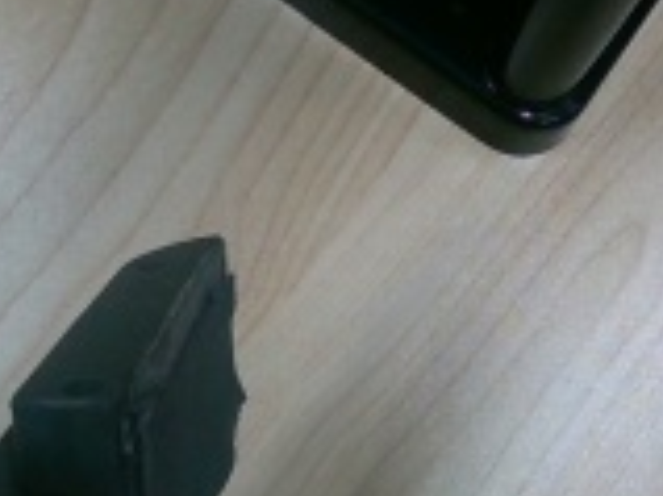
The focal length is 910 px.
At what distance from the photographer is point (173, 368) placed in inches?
3.31

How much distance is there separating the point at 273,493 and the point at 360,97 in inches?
3.07

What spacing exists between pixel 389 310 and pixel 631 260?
0.050 meters

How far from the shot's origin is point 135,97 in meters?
0.177

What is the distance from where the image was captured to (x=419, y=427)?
163 mm

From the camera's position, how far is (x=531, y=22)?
0.153 m

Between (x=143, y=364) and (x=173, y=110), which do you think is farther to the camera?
(x=173, y=110)

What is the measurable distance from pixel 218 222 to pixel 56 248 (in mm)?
29

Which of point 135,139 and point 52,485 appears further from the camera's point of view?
point 135,139

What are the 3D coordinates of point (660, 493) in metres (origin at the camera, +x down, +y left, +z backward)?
(0.047, -0.062, -0.163)

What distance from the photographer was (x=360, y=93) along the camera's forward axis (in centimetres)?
18.2

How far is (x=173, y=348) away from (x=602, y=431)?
10.7 centimetres

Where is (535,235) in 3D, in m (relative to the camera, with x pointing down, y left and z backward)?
(-0.002, -0.041, -0.176)

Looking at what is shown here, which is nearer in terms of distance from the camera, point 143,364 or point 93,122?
point 143,364

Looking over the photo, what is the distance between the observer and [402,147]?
0.588ft

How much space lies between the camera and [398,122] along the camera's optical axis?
0.592ft

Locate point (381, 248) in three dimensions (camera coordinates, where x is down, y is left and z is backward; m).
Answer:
(0.000, -0.010, -0.173)

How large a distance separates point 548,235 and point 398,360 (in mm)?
40

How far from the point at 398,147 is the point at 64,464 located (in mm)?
116

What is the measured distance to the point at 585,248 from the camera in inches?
6.94

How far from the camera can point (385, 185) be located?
17.7 centimetres
